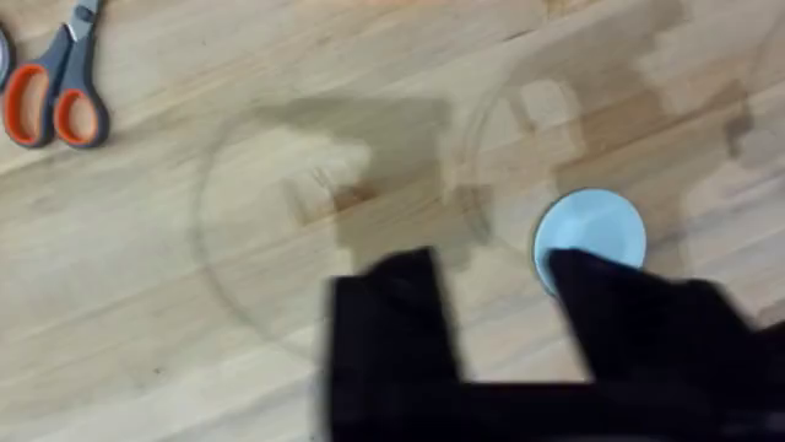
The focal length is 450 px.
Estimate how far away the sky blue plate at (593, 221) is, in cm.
44.2
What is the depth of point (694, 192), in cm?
44.8
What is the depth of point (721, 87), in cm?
43.6
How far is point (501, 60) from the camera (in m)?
0.41
